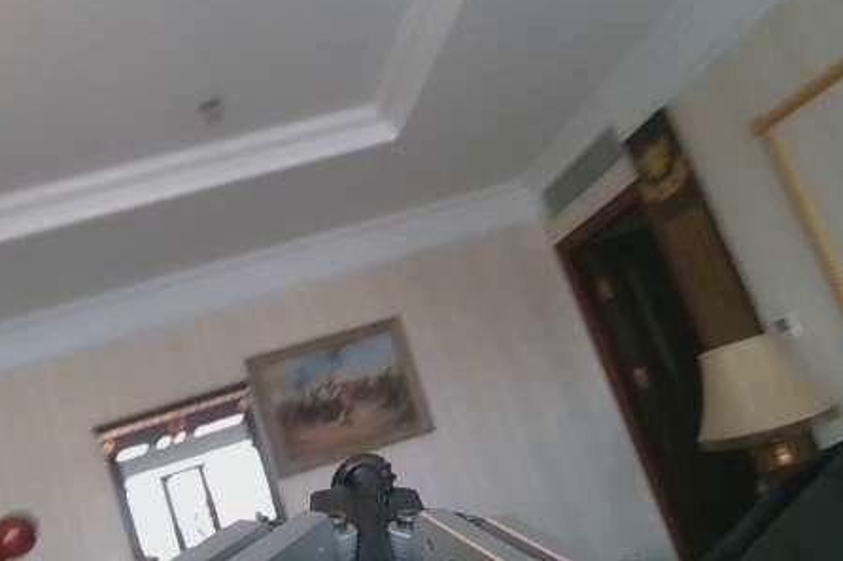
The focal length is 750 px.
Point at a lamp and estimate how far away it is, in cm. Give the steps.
Pixel: (758, 405)
Edge pixels: (704, 449), (797, 371)
Apparent span = √((797 − 704)² + (449 − 371)²) = 121 px
Actual span ≈ 38.9 cm
Depth = focal length × actual span / apparent span = 750 × 38.9 / 121 = 241.1 cm
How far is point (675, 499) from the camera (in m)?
3.662
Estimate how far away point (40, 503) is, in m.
3.427
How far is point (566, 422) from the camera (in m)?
3.826
